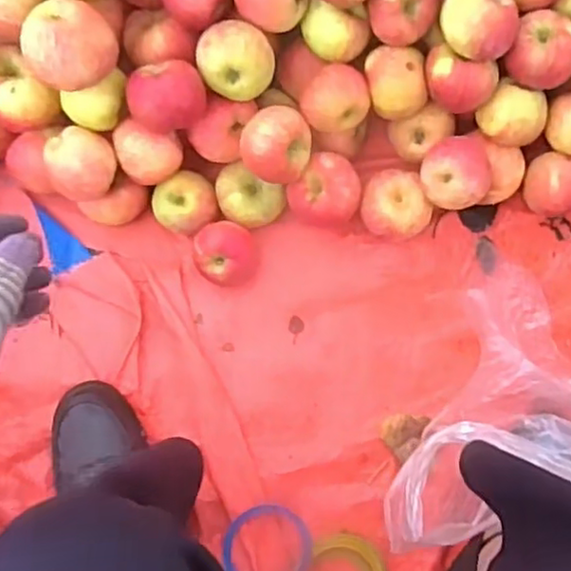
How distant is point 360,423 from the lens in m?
0.70

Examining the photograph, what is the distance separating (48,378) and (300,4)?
448mm

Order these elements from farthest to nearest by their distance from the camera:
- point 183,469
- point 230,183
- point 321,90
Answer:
point 230,183
point 321,90
point 183,469

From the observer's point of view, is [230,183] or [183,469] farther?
[230,183]

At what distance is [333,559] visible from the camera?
66.6cm

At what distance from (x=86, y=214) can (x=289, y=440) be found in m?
0.32

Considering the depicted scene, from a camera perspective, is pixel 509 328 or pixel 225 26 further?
pixel 509 328

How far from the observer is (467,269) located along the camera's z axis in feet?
2.40

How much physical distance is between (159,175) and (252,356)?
0.21 m

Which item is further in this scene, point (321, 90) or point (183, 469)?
point (321, 90)

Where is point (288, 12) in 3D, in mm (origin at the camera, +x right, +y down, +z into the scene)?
(5, -245, 618)

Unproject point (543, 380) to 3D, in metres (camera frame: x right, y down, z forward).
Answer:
(0.243, 0.090, 0.617)

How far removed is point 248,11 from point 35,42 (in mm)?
182

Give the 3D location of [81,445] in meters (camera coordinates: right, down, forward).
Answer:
(-0.194, 0.155, 0.668)

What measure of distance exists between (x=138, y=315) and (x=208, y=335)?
0.07m

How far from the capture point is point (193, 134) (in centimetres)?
68.6

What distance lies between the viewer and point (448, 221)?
0.74 m

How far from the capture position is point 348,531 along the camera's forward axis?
0.67m

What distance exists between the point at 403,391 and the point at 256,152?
0.956 ft

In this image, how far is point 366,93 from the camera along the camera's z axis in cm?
64.8

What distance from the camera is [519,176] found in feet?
2.27

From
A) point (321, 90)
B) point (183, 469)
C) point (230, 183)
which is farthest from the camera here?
point (230, 183)

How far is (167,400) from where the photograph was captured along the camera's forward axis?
709mm
